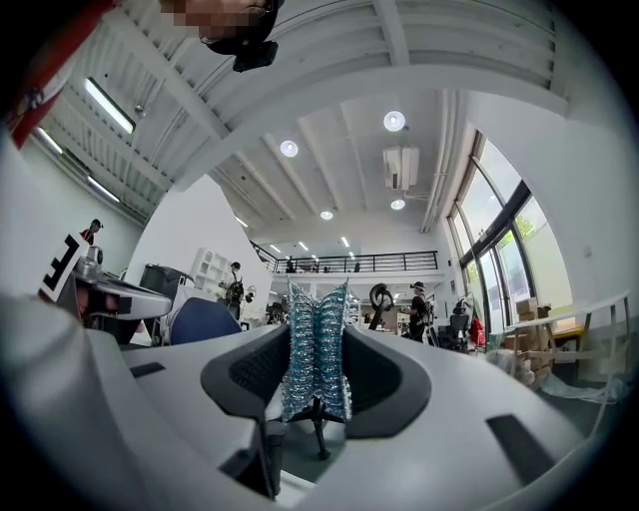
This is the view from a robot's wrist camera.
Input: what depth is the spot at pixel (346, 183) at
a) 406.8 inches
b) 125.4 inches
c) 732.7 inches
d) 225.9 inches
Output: d)
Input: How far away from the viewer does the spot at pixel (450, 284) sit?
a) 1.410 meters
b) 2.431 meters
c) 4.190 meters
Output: c)
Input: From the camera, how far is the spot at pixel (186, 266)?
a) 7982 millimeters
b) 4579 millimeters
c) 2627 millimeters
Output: c)
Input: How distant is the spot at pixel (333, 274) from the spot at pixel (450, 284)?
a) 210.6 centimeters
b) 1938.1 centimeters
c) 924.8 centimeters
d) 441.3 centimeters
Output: d)
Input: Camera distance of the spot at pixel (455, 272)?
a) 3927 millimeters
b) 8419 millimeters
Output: a)
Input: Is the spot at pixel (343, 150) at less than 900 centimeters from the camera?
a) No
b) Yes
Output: b)
